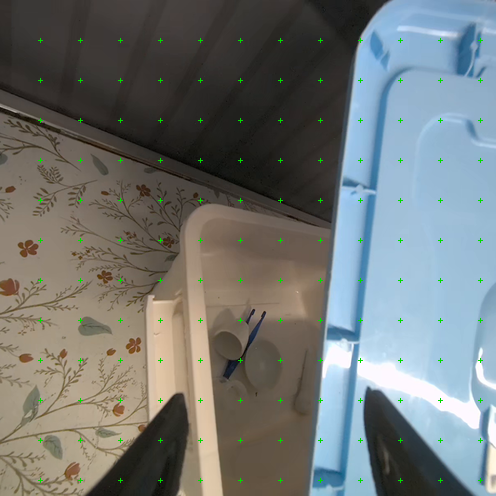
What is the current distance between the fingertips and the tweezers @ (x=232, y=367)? 31.0 cm
